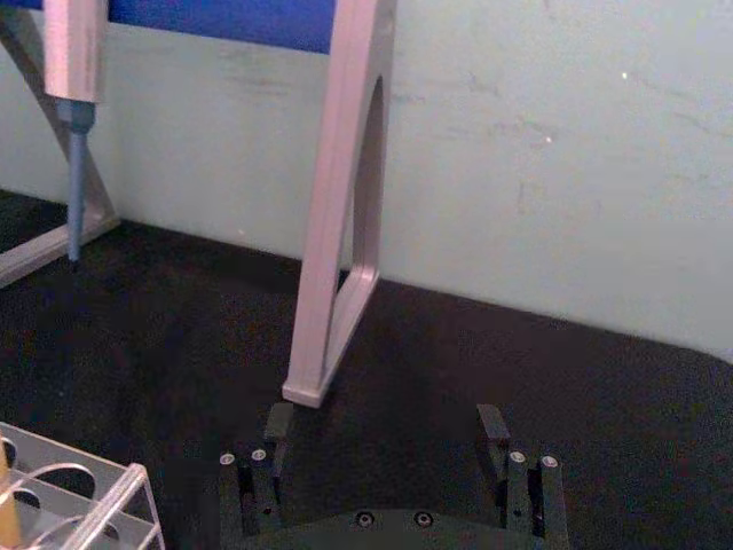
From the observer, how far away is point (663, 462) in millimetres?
286

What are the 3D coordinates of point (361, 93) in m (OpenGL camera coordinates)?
(-0.001, 0.094, -0.233)

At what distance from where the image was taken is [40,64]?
34.7 cm

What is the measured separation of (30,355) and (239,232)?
8.27 inches

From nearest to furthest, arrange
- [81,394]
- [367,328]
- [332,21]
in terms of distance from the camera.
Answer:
[332,21] < [81,394] < [367,328]

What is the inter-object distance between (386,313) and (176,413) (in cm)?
18.1

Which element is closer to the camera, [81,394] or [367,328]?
[81,394]

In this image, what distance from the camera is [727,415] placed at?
327 mm

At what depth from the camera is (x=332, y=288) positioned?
0.266 m

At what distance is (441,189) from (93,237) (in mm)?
337

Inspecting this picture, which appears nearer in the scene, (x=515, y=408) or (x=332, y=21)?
(x=332, y=21)

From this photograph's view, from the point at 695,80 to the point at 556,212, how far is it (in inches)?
4.93

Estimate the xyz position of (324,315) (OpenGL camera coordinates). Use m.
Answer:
(-0.023, -0.024, -0.272)

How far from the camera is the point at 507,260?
1.320 ft

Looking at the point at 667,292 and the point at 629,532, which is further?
the point at 667,292

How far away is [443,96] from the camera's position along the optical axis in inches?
13.80

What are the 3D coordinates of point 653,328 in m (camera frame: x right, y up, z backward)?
(0.259, -0.047, -0.400)

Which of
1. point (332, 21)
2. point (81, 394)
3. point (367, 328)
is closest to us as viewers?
point (332, 21)

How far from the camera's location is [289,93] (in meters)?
0.380

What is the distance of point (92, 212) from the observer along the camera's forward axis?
44.7 centimetres

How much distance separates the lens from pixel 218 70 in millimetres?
384

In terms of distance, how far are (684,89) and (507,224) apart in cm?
15.1

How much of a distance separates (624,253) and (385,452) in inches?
10.28
